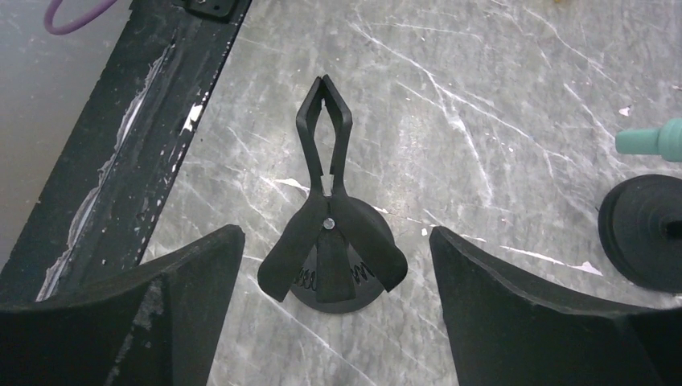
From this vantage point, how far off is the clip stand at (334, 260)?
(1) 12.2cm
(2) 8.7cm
1
